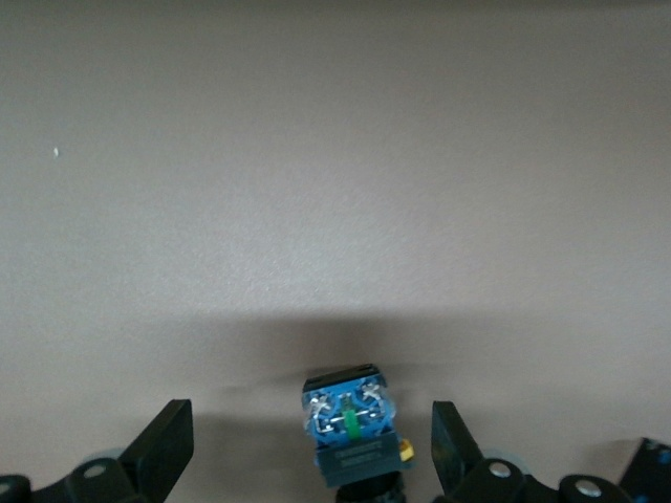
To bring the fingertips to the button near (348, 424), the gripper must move 14mm right, 6mm down and 2mm back.
